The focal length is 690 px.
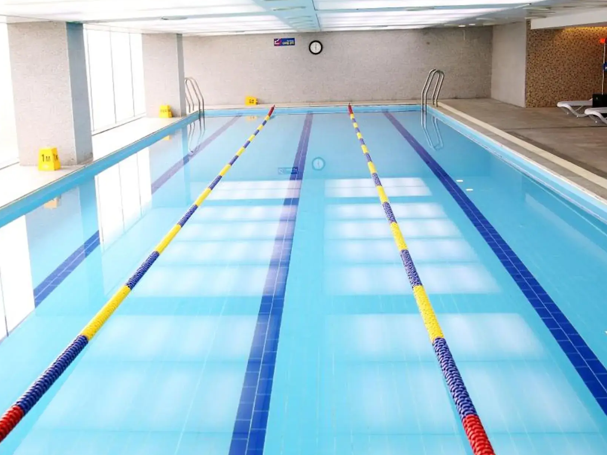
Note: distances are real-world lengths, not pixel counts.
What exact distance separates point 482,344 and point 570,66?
1442cm

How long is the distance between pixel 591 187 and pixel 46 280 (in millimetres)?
5945

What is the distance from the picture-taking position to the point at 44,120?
35.4 ft

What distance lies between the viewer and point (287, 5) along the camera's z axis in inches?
360

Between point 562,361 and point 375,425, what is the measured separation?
1453mm

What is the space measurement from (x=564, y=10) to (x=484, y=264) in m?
8.03

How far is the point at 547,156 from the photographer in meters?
10.2

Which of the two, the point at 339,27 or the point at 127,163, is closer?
the point at 127,163

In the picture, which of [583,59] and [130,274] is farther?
[583,59]

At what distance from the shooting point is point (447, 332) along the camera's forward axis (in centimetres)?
483

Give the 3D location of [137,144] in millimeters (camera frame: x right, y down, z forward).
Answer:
(-3364, -1673, 13761)

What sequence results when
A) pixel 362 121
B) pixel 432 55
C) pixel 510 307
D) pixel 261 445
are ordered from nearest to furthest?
pixel 261 445
pixel 510 307
pixel 362 121
pixel 432 55

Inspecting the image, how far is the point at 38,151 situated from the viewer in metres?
11.0

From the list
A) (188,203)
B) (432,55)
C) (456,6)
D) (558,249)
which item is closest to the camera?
(558,249)

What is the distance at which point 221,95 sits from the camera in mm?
21784

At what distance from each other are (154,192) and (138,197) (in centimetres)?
35

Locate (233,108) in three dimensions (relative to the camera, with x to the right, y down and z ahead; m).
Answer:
(-2.16, -3.63, 20.98)

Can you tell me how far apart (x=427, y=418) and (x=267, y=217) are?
441 cm

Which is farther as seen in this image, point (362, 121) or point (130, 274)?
point (362, 121)

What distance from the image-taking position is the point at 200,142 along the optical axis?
1421 cm

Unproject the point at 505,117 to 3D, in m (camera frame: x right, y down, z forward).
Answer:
(4.40, -2.42, 15.53)

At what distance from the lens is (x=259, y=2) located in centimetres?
861

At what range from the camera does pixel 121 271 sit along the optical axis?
6.15 m
